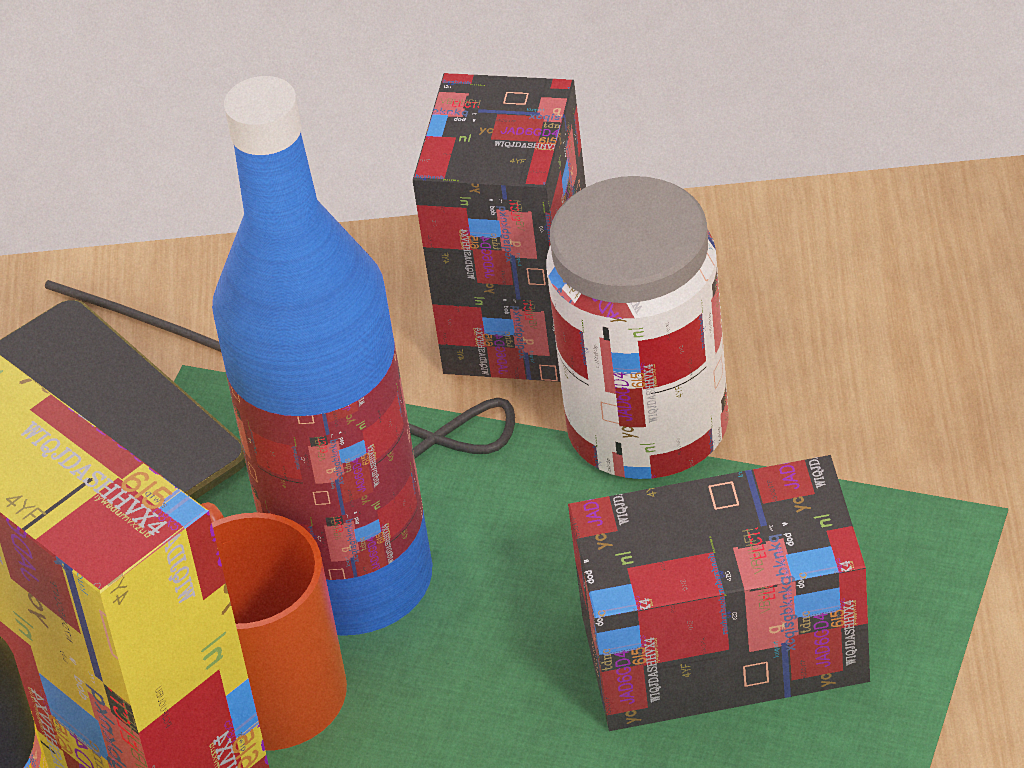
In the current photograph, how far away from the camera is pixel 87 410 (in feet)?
5.878

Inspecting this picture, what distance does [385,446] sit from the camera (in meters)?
1.613

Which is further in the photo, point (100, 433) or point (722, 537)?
point (722, 537)

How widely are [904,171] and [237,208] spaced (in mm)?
1115

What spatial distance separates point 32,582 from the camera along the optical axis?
1493 mm

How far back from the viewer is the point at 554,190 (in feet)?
5.608

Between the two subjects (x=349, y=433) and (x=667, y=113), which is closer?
(x=349, y=433)

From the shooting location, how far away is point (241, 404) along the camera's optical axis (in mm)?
1594

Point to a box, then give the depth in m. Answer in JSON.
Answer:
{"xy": [496, 218], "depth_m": 1.710}

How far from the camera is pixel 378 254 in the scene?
6.108 feet

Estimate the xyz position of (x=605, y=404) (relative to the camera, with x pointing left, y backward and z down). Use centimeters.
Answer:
(-4.4, -169.6, 1.0)

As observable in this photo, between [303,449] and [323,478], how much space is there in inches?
0.81

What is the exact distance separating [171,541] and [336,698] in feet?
0.705

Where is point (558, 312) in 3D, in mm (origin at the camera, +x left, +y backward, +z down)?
(-22, -1677, -33)

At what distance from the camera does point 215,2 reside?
307.9 cm

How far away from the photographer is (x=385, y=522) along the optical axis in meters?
1.642

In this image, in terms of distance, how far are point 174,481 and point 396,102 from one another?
49.16 inches
